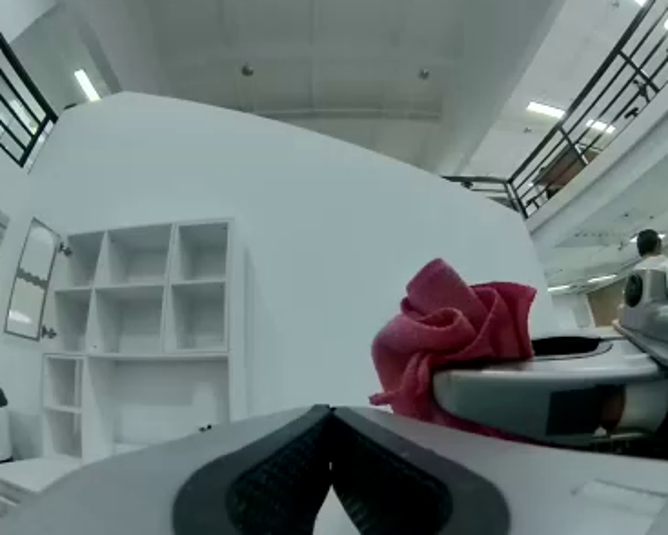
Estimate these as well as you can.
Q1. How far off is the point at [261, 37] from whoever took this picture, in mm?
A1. Depth: 3577 millimeters.

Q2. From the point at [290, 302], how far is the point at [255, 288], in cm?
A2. It's about 19.8 centimeters.

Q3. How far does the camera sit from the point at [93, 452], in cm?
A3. I'd estimate 82.4 centimeters.

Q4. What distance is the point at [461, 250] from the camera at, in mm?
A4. It's 1572 millimeters away.

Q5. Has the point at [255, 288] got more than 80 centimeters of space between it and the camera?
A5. yes

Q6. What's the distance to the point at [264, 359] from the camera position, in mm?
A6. It's about 1243 millimeters away.

